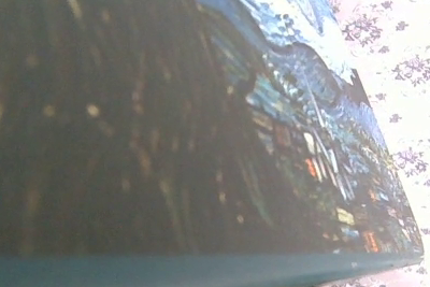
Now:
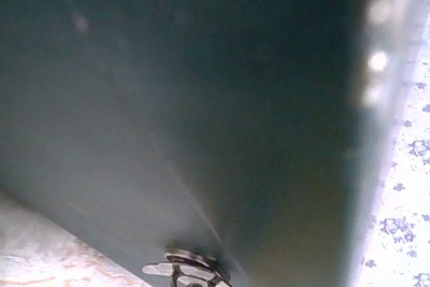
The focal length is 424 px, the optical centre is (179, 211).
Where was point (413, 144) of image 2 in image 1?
[397, 69]
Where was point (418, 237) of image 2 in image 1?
out of view
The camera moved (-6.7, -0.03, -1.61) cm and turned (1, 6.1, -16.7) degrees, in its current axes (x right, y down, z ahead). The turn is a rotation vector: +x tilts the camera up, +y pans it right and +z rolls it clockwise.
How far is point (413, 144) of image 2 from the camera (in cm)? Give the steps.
In image 1: (397, 69)
Lens distortion: small
Without the rotation = (397, 69) rotated by (-1, -6.1, 16.7) degrees = (371, 142)
Shift in x = 371 − 413 = -42 px
Pixels from centre = 371 − 179 = 192 px
Depth = (focal length × move right − pixels from centre × move ahead) / shift = (424 × (-6.7) − 192 × (-1.61)) / (-42) = (-2840.8 − (-309.12)) / (-42) = -2531.68 / (-42) = 60.3 cm
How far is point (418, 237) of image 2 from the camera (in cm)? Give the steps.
In image 1: out of view, so can't triangulate
Depth by eye ≈ 58.4 cm
